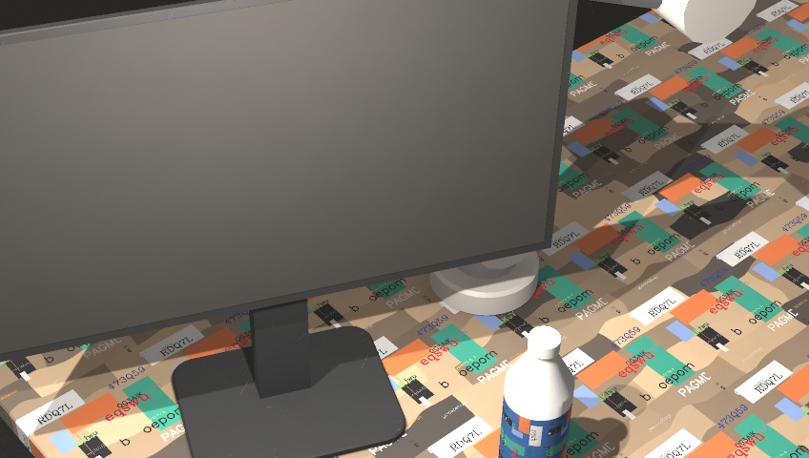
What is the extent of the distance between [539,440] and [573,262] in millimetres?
361

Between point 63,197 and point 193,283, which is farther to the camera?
point 193,283

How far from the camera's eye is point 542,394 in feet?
4.29

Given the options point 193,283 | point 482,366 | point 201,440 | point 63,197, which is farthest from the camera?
point 482,366

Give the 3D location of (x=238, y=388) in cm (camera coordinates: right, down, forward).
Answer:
(-17.4, 16.8, 148.8)

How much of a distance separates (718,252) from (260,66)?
27.73 inches

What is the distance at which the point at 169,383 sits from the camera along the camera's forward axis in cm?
150.6

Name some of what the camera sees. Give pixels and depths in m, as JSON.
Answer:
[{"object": "bottle", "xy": [537, 400], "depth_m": 1.309}]

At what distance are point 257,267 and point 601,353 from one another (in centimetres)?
42.1

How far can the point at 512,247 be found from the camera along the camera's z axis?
1.43 meters

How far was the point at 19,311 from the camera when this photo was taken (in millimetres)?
1289

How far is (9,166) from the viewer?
3.890 ft

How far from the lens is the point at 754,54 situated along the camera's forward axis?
1.99 m

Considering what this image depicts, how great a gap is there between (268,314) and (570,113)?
0.64 m

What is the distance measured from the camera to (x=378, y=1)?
46.99 inches

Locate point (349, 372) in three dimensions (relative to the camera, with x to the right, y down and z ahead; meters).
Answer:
(-0.058, 0.153, 1.508)

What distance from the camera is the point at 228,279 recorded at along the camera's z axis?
134.3 cm

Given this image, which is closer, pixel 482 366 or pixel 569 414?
pixel 569 414
